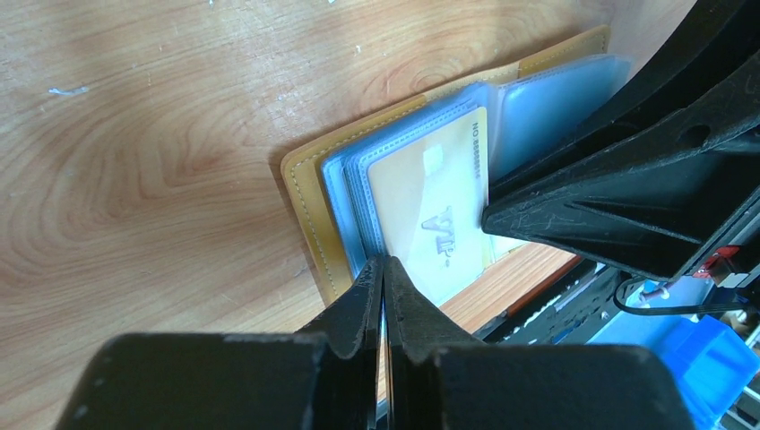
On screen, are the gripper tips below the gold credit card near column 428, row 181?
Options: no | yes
yes
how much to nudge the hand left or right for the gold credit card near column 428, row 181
Right by 1.7 cm.
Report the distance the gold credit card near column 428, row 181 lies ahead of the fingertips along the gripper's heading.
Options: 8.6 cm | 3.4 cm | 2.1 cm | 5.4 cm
2.1 cm
